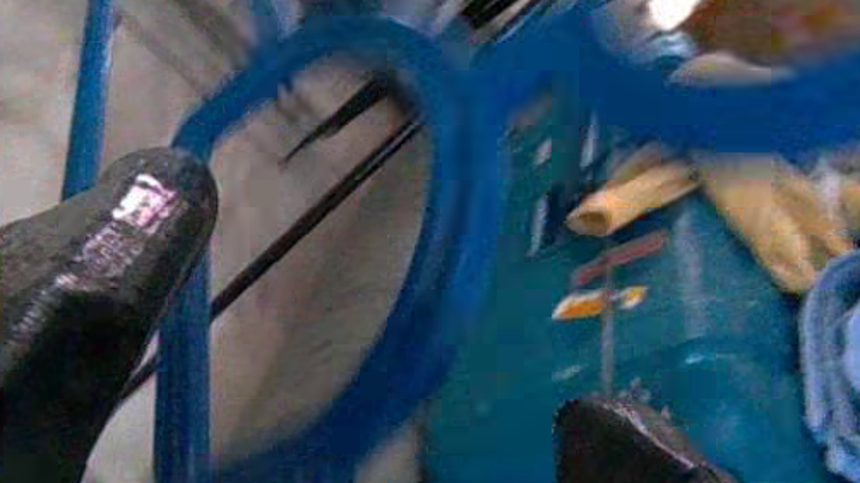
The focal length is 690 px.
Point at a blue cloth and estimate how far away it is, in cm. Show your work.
Location: (840, 317)
Opposite edges: (840, 257), (840, 475)
Apparent span = 475 - 257 = 218 px
Actual span ~ 11.3 cm
Distance = focal length * actual span / apparent span = 690 * 11.3 / 218 = 35.8 cm
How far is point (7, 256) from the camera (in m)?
0.07
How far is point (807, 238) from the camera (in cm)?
39.0
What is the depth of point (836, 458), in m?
0.35
